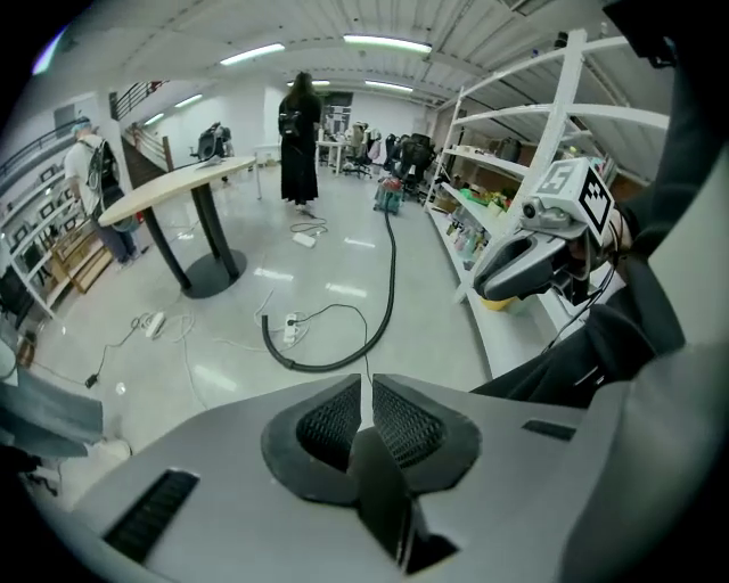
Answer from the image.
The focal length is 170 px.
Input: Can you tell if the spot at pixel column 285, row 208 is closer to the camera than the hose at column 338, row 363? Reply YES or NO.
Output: NO.
